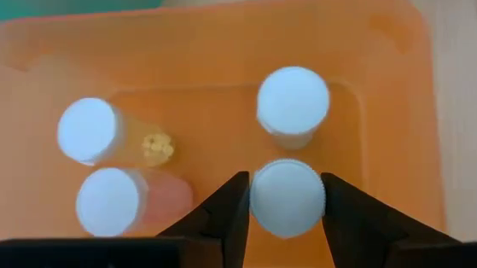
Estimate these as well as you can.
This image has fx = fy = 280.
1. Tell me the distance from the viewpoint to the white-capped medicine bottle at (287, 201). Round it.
9 centimetres.
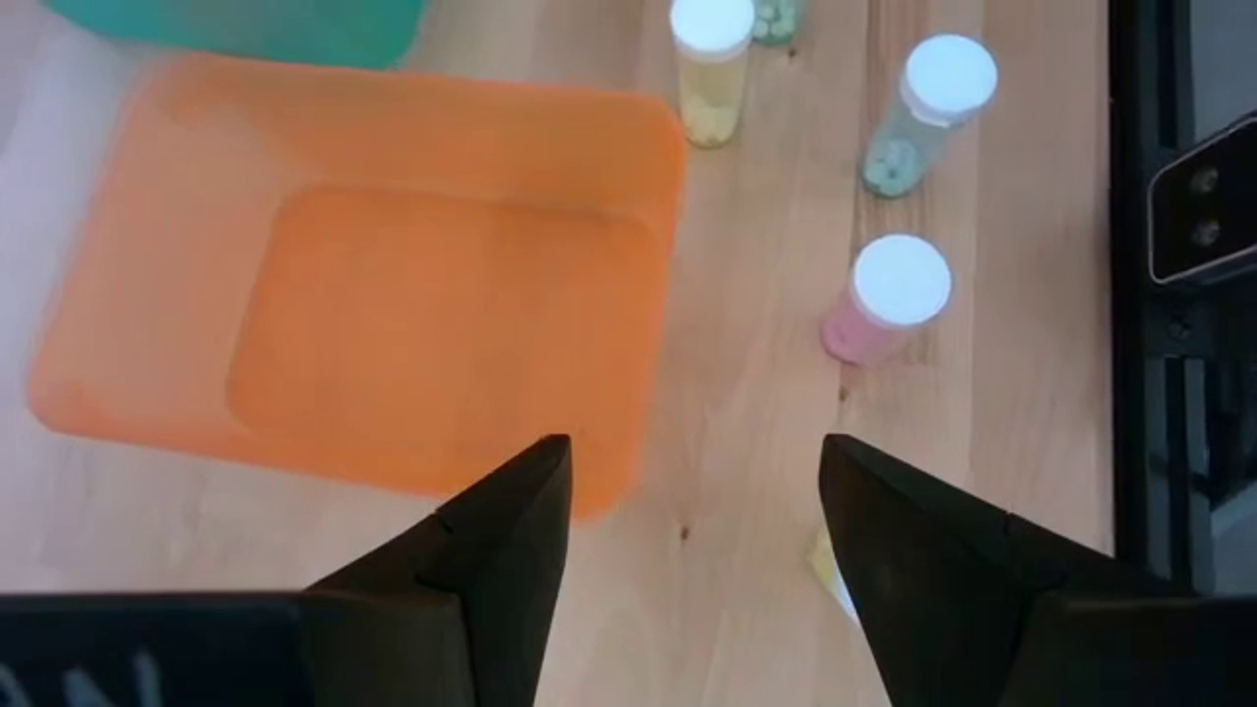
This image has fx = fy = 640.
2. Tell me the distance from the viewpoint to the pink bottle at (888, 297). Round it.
18 centimetres.
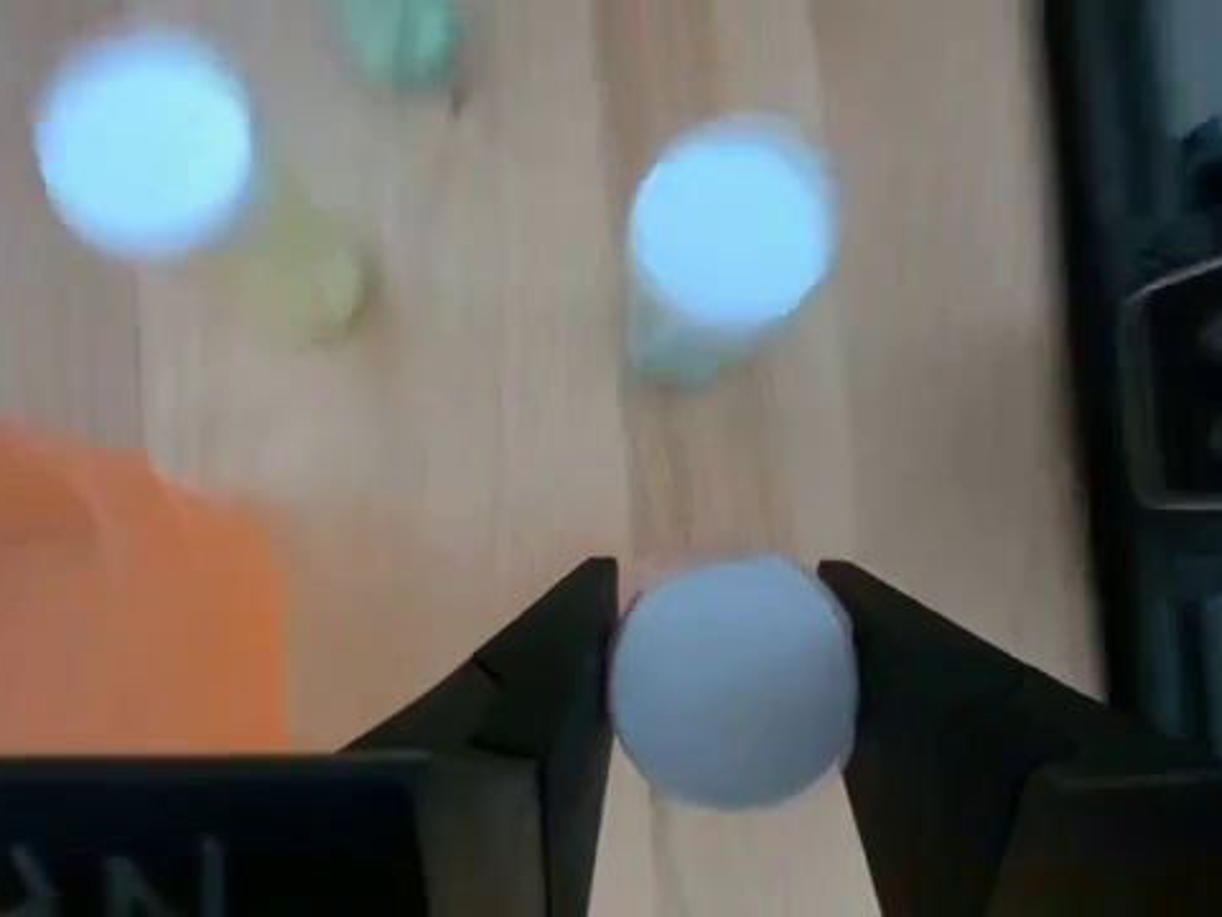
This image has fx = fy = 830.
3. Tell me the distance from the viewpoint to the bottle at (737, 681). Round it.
9 centimetres.
